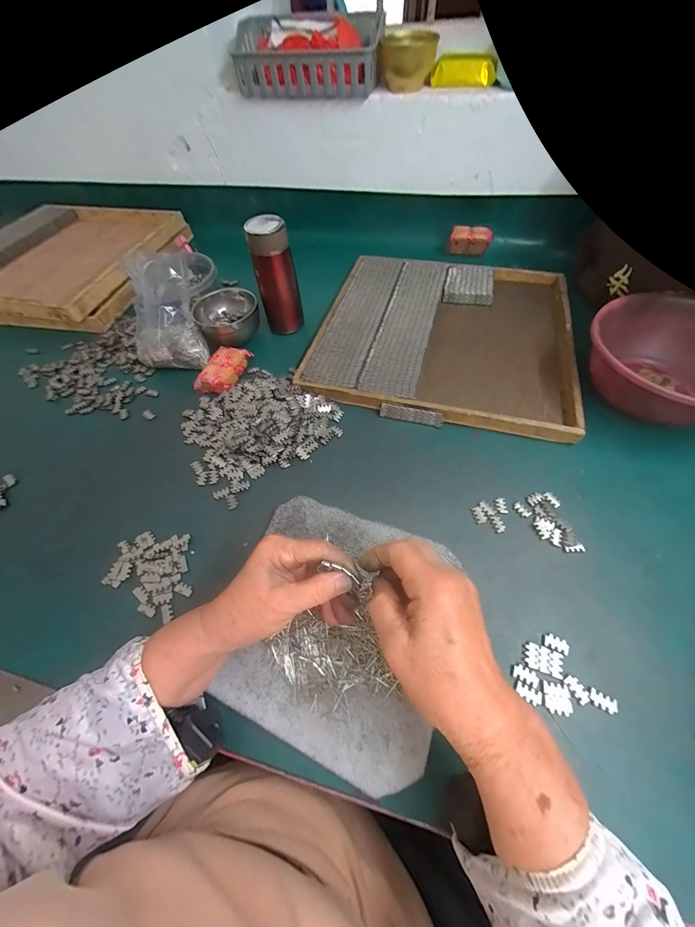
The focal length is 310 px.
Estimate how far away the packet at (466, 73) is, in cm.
53.4
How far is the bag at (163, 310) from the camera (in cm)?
48.8
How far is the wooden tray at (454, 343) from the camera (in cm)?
52.9
